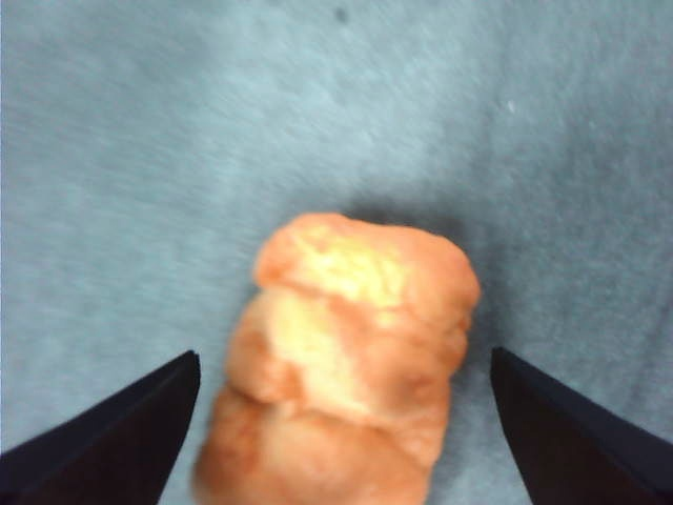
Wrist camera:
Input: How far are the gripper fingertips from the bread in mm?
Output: 25 mm
